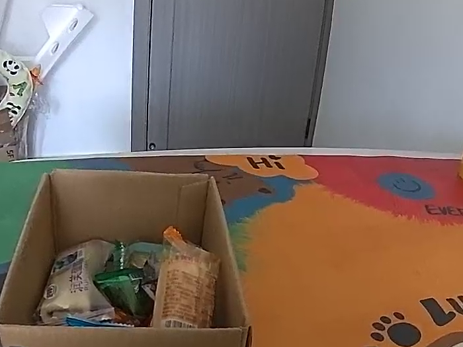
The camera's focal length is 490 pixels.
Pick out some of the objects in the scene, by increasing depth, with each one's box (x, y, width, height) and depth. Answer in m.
green snack bag: [93, 267, 60, 51]; 0.396 m
green snack bag: [124, 242, 40, 38]; 0.432 m
green snack bag: [103, 241, 24, 32]; 0.441 m

